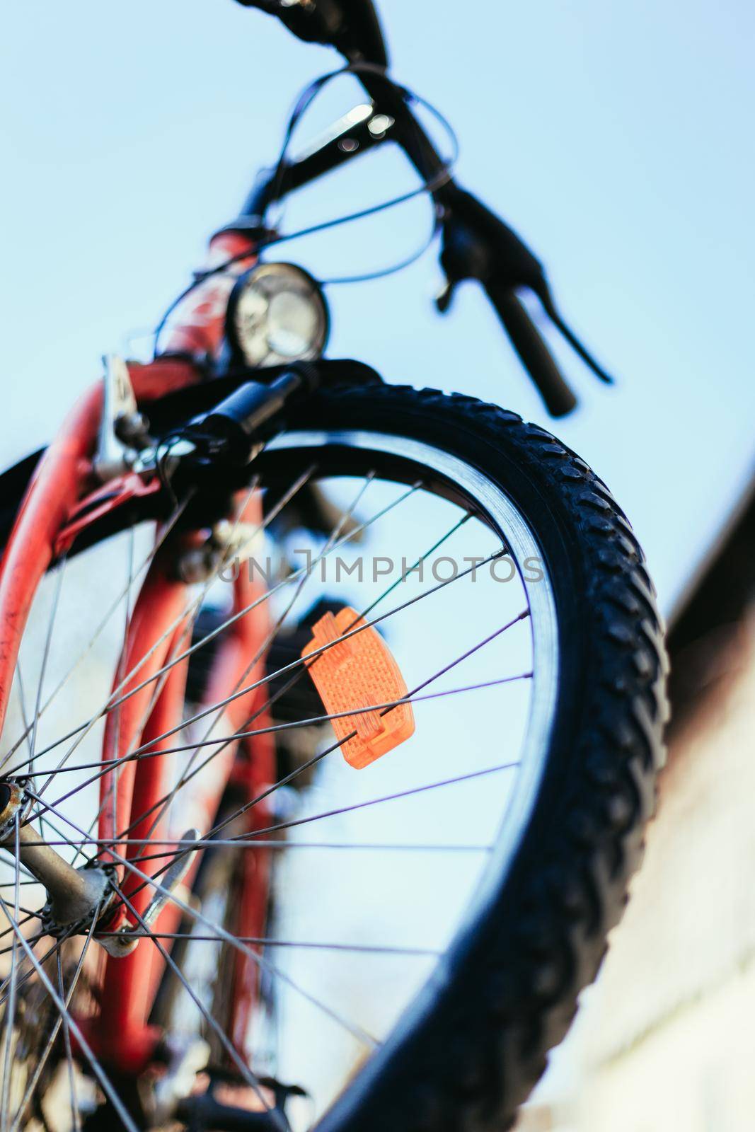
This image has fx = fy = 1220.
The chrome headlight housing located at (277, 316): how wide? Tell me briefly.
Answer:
Roughly 0.069 m.
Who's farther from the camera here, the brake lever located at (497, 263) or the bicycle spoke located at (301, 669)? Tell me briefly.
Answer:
The brake lever sits farther back.
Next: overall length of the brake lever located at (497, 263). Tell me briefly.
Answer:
Estimated 0.145 m.
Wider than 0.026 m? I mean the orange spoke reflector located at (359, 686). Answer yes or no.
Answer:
yes
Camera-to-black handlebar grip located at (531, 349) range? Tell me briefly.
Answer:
Estimated at 0.763 m.
